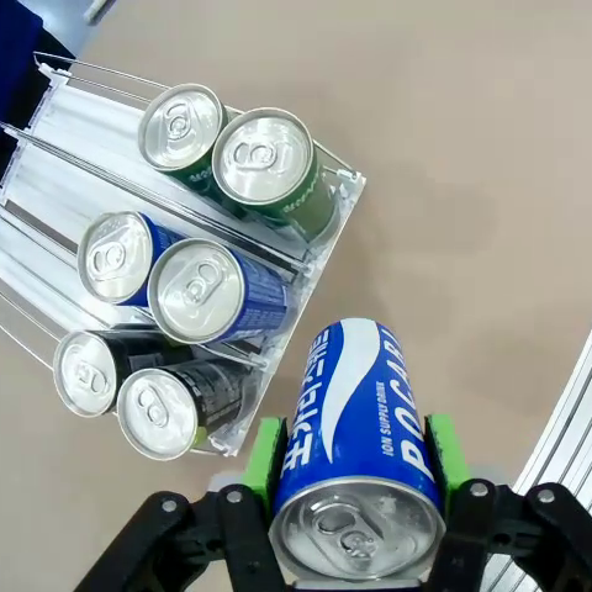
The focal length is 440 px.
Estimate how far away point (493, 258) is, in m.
0.343
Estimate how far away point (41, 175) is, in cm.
36.5
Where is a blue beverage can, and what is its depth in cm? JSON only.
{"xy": [358, 502], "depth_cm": 10.3}
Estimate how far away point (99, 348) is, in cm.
22.6
